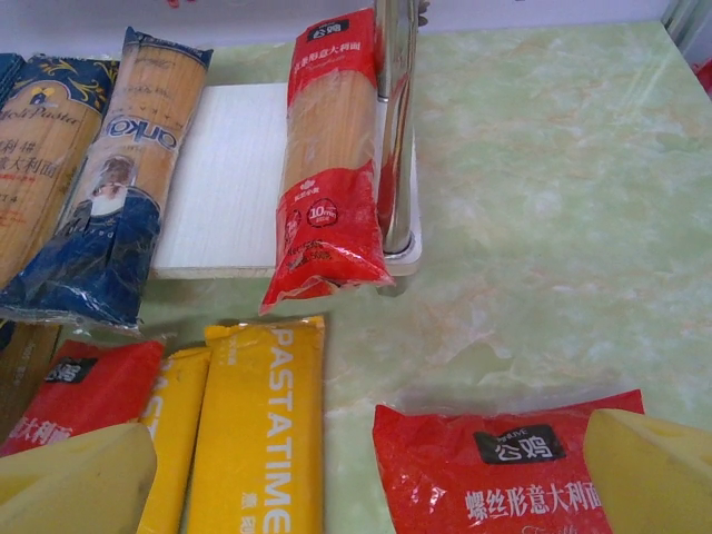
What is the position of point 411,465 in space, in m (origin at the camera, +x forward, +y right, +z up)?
(0.244, 0.029, -0.112)

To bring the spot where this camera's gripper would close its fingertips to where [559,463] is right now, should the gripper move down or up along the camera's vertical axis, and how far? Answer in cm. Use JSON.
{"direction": "down", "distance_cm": 7.2}

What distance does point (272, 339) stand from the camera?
31.2cm

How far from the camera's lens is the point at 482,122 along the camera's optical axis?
449 millimetres

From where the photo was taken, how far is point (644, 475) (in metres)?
0.075

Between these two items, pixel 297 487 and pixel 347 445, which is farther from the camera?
pixel 347 445

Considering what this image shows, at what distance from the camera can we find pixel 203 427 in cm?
29.0

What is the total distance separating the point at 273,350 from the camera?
1.007 ft

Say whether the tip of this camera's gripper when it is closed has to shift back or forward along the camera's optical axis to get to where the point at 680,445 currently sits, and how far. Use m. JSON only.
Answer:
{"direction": "back", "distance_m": 0.021}

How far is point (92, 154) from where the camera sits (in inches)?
12.63

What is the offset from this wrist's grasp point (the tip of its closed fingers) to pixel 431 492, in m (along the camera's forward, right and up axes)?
(0.141, 0.037, -0.086)

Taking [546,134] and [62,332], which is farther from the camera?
[546,134]

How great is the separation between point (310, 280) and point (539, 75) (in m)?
0.392

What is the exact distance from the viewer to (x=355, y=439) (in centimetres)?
29.8

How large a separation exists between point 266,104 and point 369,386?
0.258 m

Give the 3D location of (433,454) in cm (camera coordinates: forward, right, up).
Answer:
(24.5, 4.2, -10.6)

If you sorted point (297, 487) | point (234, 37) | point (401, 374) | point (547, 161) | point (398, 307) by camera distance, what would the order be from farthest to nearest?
point (234, 37) > point (547, 161) > point (398, 307) > point (401, 374) > point (297, 487)

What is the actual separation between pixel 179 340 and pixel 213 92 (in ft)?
0.740

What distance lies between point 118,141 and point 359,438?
278 mm

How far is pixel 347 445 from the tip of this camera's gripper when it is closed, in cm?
22.1

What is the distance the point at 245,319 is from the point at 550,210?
282 mm

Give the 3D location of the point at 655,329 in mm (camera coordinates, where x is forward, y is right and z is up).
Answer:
(326, 226, -47)

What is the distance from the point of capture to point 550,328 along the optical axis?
331 mm

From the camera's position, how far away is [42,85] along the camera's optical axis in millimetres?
366

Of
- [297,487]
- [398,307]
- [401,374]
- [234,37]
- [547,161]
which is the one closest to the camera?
[297,487]

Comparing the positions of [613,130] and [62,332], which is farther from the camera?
[613,130]

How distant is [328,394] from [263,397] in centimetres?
4.9
